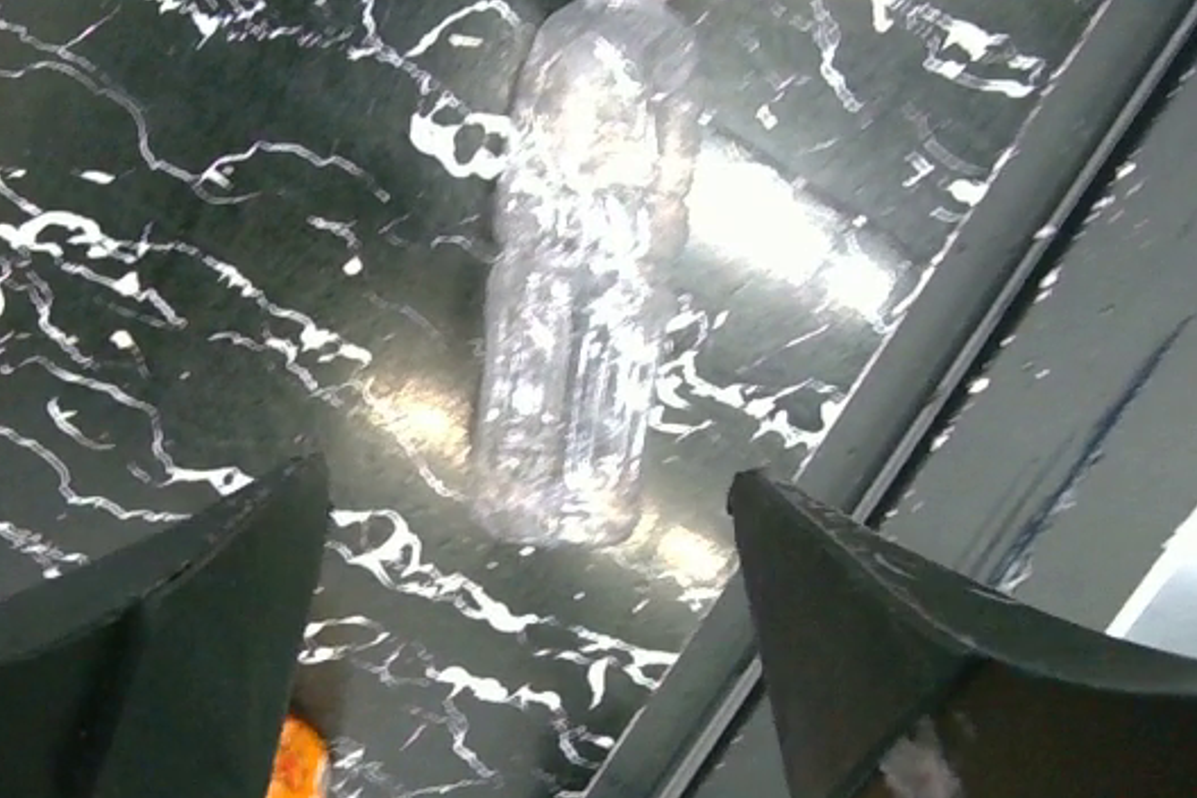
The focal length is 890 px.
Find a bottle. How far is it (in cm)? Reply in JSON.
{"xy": [592, 187], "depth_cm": 27.9}
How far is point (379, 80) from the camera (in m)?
0.316
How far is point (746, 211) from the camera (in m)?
0.337
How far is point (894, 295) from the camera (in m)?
0.349
